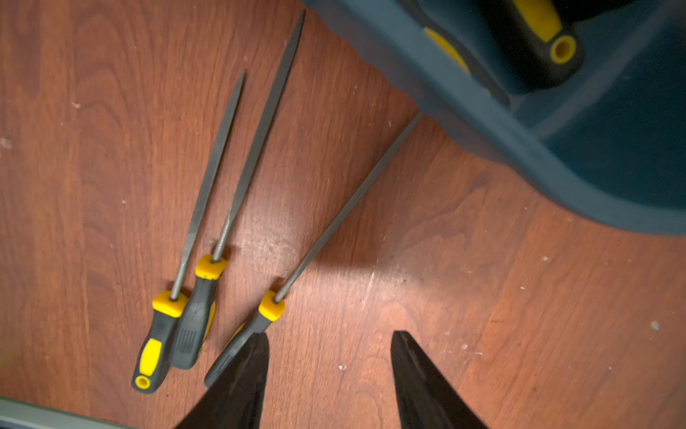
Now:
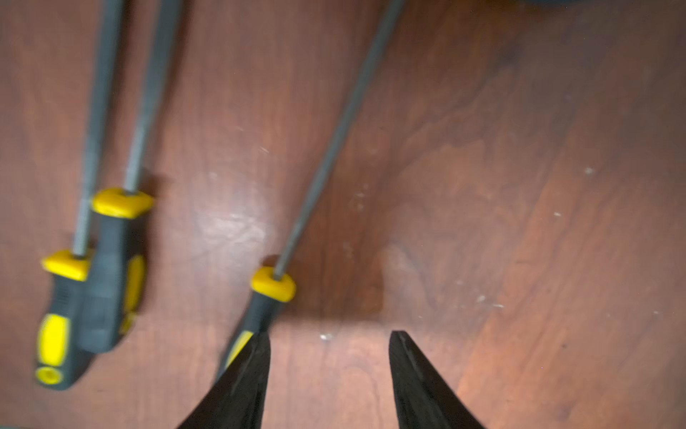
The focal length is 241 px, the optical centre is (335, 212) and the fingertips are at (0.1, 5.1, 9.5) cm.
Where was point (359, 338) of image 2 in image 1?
[368, 370]
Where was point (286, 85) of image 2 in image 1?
[325, 192]
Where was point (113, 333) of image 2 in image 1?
[194, 356]
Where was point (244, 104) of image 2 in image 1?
[296, 203]
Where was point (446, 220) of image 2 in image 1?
[436, 287]
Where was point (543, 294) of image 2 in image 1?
[515, 346]
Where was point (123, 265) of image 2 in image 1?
[207, 310]
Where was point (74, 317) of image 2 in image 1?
[166, 342]
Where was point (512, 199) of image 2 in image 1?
[487, 275]
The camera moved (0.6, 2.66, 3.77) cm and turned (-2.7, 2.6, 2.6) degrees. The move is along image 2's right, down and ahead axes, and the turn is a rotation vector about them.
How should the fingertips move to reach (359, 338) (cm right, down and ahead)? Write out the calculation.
Same point in image 1: (368, 370)
Lens distortion: small, but non-square pixels can throw off triangulation
Depth ~ 11.3 cm
Right of the camera ~ 1.2 cm
Down from the camera ~ 5.5 cm
Offset = (right, down, depth) - fingertips = (1.2, 5.5, 11.3) - (0.1, 5.1, 9.5) = (1.1, 0.4, 1.8) cm
If I closed now, would that point be between the fingertips? maybe
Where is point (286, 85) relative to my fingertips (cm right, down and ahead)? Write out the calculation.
Same point in image 1: (325, 192)
Lens distortion: small
Without the rotation = (325, 192) rotated by (2.7, -2.6, -2.6) degrees = (313, 181)
Parallax in y = 181 - 85 = 96 px
Pixels from centre = 181 - 212 = -31 px
Depth = (focal length * move down - pixels from centre * move ahead) / parallax = (241 * 2.66 - (-31) * 3.77) / 96 = (641.06 - (-116.87)) / 96 = 757.93 / 96 = 7.9 cm
Right of the camera ~ -1.6 cm
Down from the camera ~ -3.9 cm
Offset = (right, down, depth) - fingertips = (-1.6, -3.9, 7.9) - (0.1, 5.1, 9.5) = (-1.7, -9.0, -1.6) cm
If I closed now, would that point be between the fingertips? no
